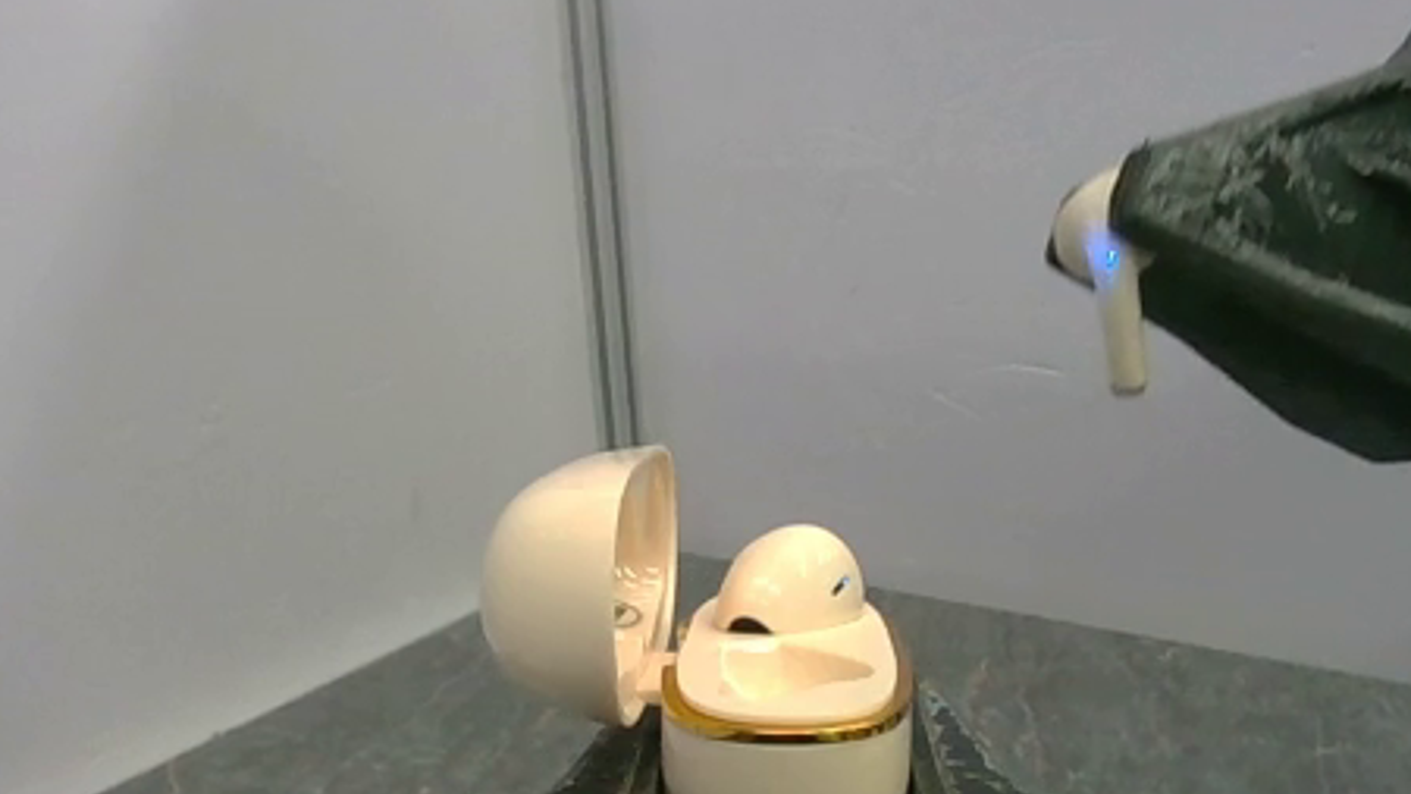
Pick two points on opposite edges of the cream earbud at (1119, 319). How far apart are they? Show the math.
True span ≈ 3.1 cm
Edge pixels: (1075, 188), (1143, 391)
Apparent span = √((1143 − 1075)² + (391 − 188)²) = 214 px
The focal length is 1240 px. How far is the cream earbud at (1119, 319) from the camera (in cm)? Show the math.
Depth = focal length × true span ÷ apparent span = 1240 × 3.1 ÷ 214 = 18.0 cm
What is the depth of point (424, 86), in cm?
83.4
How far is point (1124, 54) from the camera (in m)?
0.760
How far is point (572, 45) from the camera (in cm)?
94.3
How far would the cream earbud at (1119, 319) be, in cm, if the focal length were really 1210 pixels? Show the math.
Depth = focal length × true span ÷ apparent span = 1210 × 3.1 ÷ 214 = 17.5 cm
